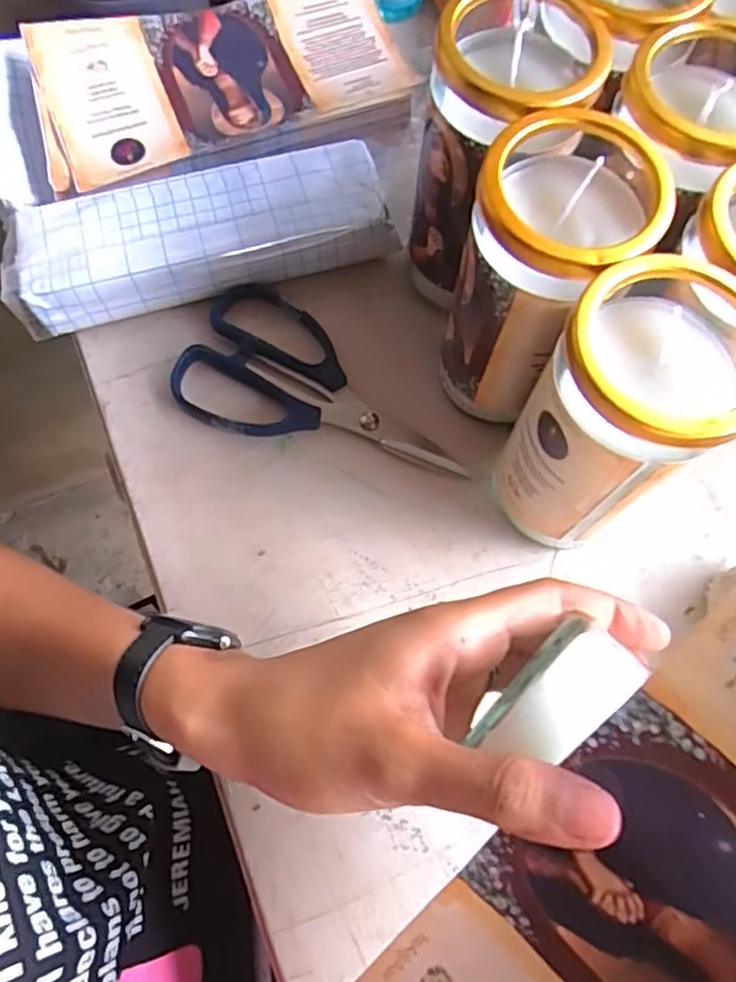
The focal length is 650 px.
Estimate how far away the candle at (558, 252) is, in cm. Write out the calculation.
Edge pixels: (649, 140), (444, 392)
Real span parallel to the image plane ≈ 14.8 cm
Apparent span = √((649 - 444)² + (392 - 140)²) = 325 px
Distance from the camera = focal length · real span / apparent span = 650 · 14.8 / 325 = 29.6 cm
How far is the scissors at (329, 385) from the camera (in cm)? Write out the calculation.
Edge pixels: (210, 309), (468, 475)
Real span parallel to the image plane ≈ 16.7 cm
Apparent span = √((468 - 210)² + (475 - 309)²) = 307 px
Distance from the camera = focal length · real span / apparent span = 650 · 16.7 / 307 = 35.4 cm
